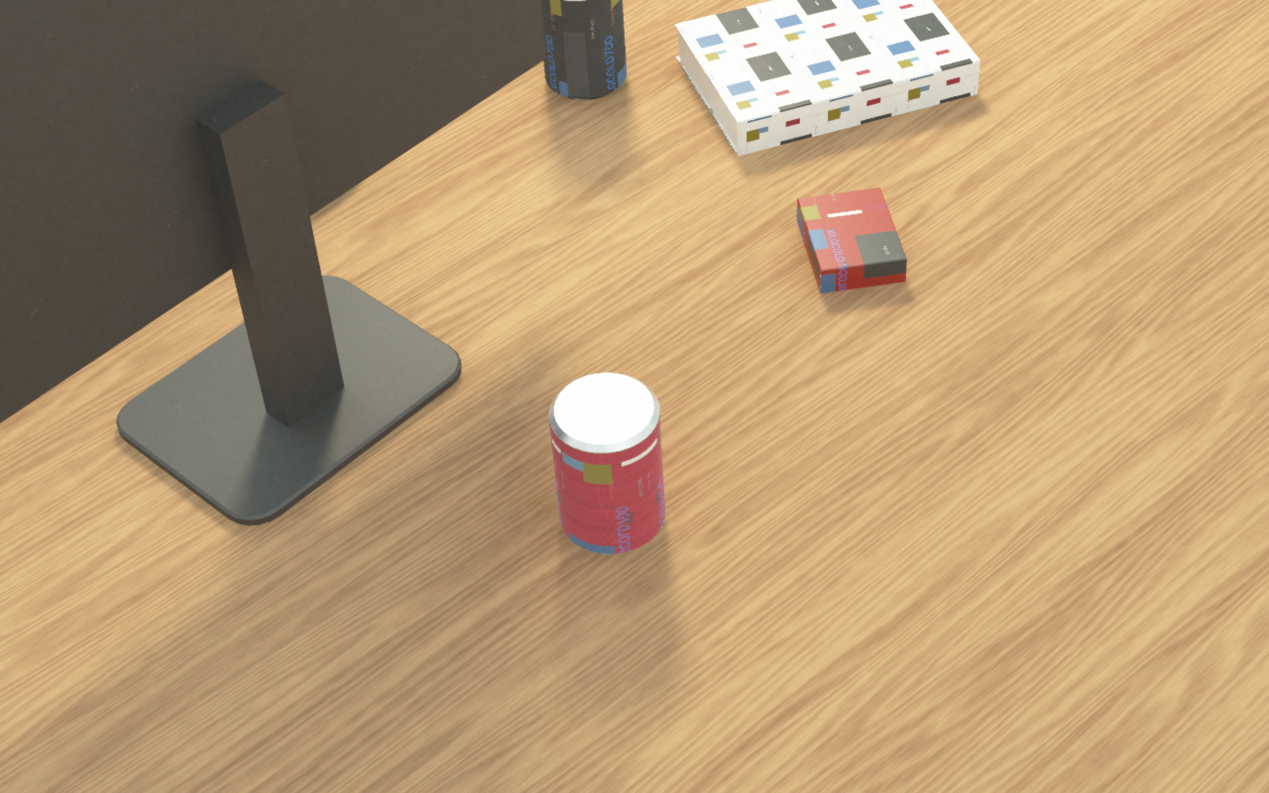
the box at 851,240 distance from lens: 1.62 m
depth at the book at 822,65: 1.77 m
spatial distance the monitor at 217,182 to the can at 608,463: 0.32 m
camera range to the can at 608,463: 1.37 m
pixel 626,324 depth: 1.60 m
